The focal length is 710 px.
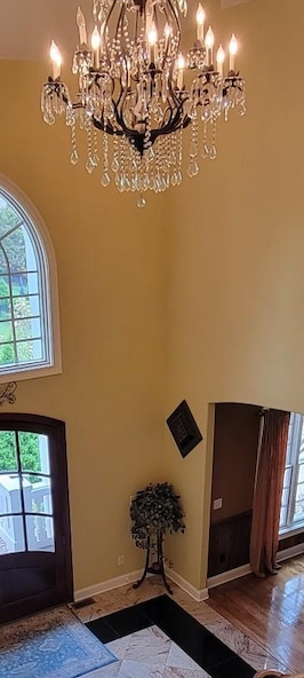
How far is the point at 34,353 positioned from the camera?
21.5 feet

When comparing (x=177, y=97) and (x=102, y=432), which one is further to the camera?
(x=102, y=432)

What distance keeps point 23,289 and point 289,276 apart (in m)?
2.32

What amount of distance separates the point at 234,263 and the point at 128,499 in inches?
107

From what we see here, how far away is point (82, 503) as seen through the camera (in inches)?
274

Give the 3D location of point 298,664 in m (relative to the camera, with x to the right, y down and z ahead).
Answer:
(1.37, 3.00, 6.17)

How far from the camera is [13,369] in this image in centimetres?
633

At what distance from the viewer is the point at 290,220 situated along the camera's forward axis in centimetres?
555

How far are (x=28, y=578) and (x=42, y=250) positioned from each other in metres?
3.19

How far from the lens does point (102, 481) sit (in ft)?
23.2

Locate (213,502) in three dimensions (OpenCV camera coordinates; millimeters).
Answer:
(655, 1764, 7432)

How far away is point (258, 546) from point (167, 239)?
137 inches

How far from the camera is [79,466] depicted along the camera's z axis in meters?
6.87

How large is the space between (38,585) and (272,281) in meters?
3.75

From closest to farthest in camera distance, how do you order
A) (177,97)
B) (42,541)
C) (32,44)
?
1. (177,97)
2. (32,44)
3. (42,541)

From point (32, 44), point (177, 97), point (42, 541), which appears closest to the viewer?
point (177, 97)

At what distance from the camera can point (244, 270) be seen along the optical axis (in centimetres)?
609

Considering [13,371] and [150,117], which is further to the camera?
[13,371]

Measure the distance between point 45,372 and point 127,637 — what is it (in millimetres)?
2699

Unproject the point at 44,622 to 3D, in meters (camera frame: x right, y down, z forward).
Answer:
(-1.09, 2.87, 6.73)

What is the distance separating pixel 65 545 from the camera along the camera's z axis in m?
6.93

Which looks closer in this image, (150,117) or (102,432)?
(150,117)

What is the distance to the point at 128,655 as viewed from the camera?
625 cm
